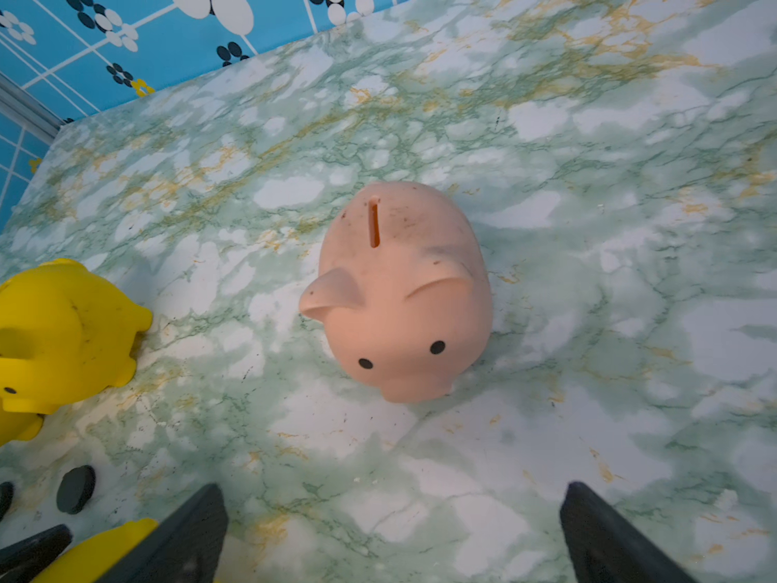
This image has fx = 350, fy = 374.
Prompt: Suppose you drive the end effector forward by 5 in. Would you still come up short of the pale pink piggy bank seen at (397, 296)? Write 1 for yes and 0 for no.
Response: 0

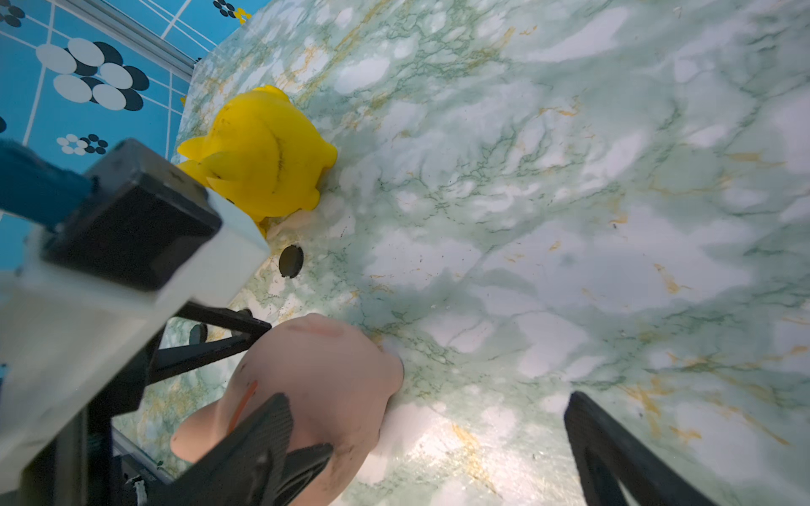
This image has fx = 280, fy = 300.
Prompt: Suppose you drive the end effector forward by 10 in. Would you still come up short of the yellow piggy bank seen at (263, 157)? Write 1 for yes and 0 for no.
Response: 0

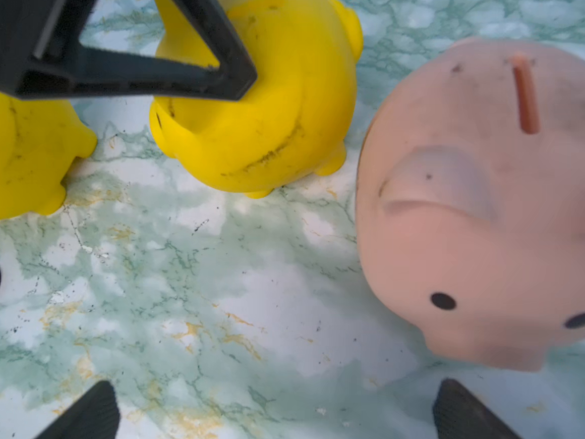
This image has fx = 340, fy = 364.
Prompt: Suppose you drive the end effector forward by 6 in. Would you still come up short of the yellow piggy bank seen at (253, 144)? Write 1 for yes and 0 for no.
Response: 0

